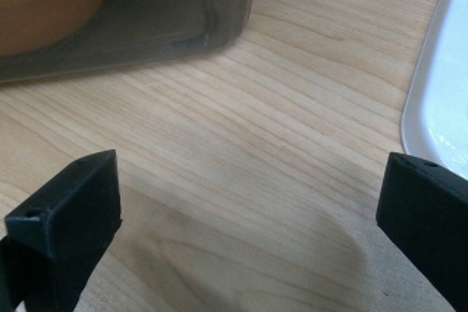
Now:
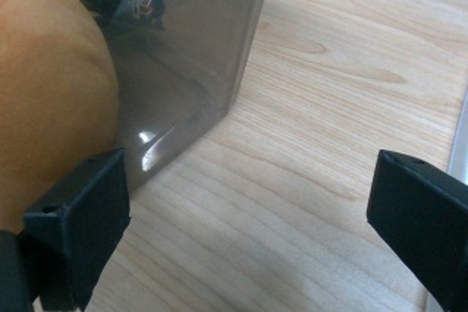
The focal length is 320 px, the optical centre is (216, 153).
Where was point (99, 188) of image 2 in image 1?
on the gripper
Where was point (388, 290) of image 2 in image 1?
[371, 100]
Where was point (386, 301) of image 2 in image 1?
[369, 107]
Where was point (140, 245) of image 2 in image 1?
[151, 73]
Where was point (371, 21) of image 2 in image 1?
out of view
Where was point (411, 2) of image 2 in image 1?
out of view
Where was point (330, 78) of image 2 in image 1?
out of view
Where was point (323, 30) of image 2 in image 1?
out of view
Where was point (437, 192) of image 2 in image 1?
on the gripper
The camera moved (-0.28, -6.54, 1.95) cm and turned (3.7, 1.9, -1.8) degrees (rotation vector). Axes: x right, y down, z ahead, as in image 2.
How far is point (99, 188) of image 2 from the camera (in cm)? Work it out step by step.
In image 1: it moves with the camera, so can't triangulate
Depth by eye ≈ 7.7 cm
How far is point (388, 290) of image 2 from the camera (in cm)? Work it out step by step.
In image 1: (371, 100)
Lens distortion: small
Without the rotation = (371, 100) rotated by (-3.7, -1.9, 1.8) degrees = (358, 126)
Shift in y = 126 - 290 = -164 px
Pixels from centre = 126 - 153 = -27 px
Depth = (focal length · move down - pixels from centre · move ahead) / shift = (320 · (-6.54) - (-27) · 1.95) / (-164) = (-2092.8 - (-52.65)) / (-164) = -2040.15 / (-164) = 12.4 cm
